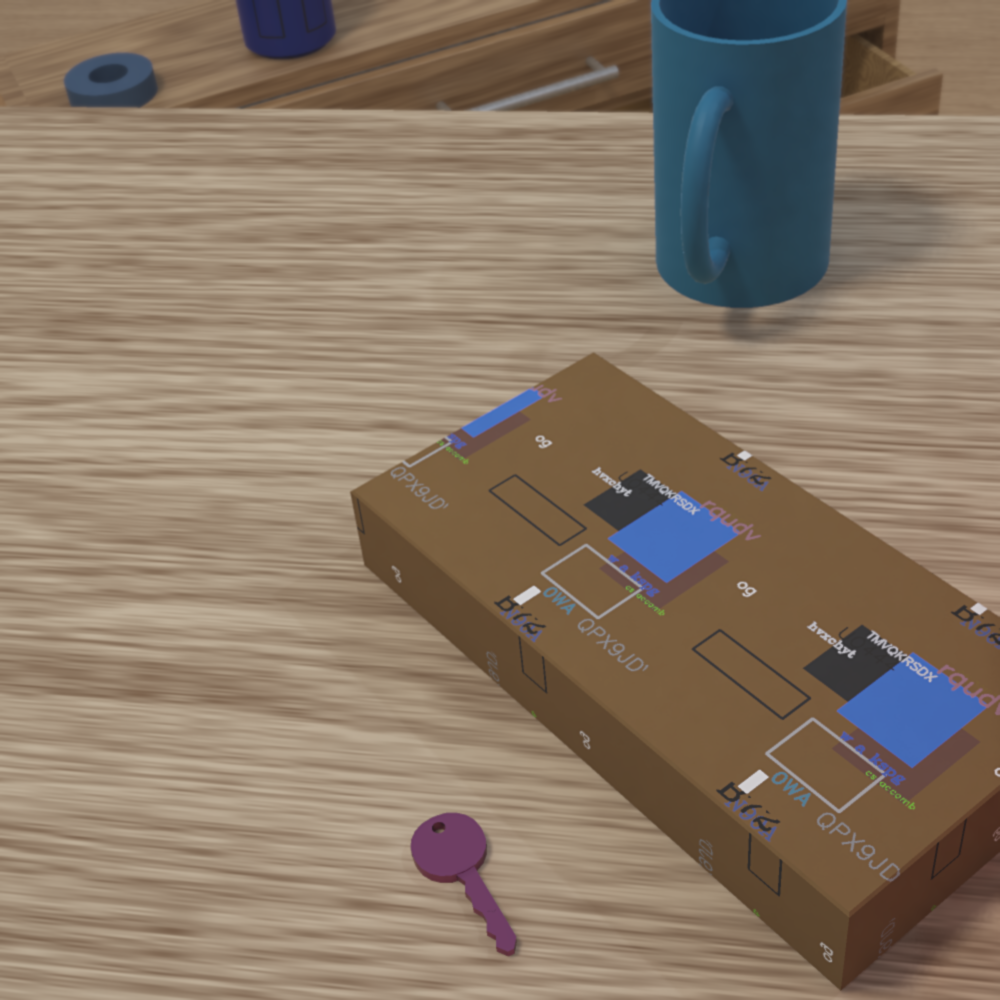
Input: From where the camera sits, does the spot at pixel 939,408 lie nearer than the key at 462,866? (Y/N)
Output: N
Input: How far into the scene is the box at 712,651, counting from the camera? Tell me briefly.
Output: Roughly 462 mm from the viewpoint.
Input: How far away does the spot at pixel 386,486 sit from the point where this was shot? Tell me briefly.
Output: Maybe 527 mm.
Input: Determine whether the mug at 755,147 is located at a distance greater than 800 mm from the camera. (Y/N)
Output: N
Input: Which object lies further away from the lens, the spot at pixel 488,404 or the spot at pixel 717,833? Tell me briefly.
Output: The spot at pixel 488,404 lies farther out.
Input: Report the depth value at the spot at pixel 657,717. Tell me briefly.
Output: Looks like 445 mm.
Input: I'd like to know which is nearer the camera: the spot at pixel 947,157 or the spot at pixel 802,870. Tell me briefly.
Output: Going with the spot at pixel 802,870.
